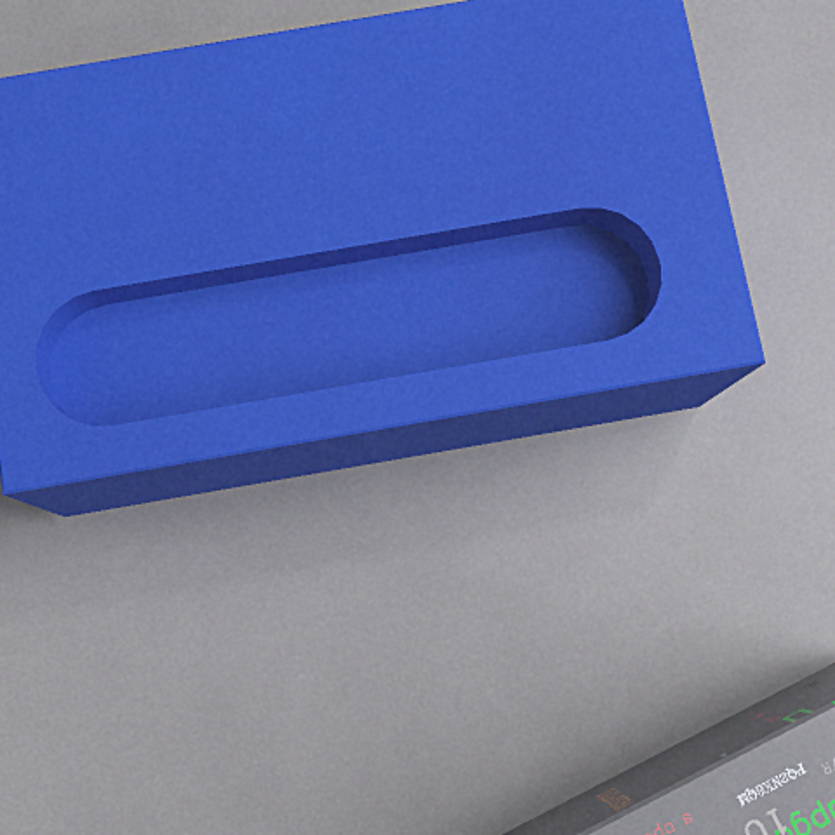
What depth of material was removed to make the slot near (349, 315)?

About 0.01 meters.

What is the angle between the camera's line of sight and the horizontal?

About 81°.

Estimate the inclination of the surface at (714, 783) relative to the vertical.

About 90°.

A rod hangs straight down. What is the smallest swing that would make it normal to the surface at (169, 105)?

About 0°.

